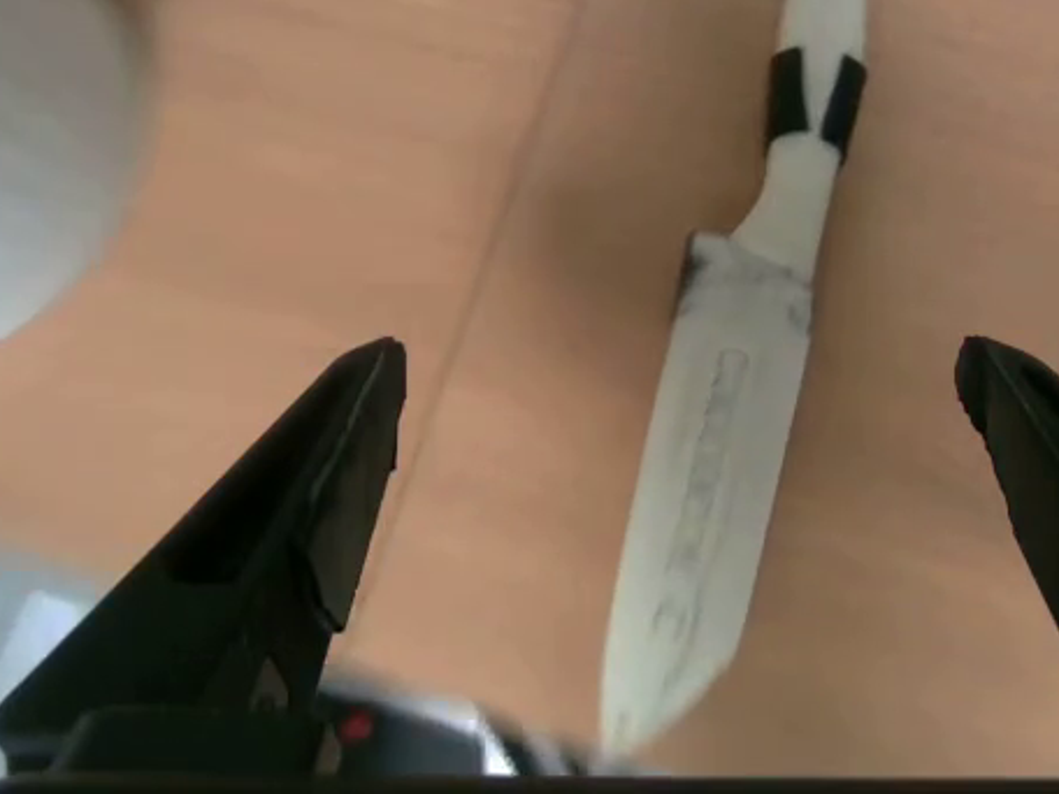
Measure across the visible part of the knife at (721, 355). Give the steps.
Actual size ≈ 4.1 cm
Edge pixels: (670, 344), (802, 374)
Size in pixels = √((802 - 670)² + (374 - 344)²) = 135 px
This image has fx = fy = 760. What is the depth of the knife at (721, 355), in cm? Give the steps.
Depth = focal length · actual size / size in pixels = 760 · 4.1 / 135 = 23.1 cm
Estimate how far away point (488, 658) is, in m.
0.223
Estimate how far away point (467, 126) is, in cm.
26.4
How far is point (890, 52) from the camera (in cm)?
27.2
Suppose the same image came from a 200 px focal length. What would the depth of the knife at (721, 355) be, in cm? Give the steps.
Depth = focal length · actual size / size in pixels = 200 · 4.1 / 135 = 6.1 cm
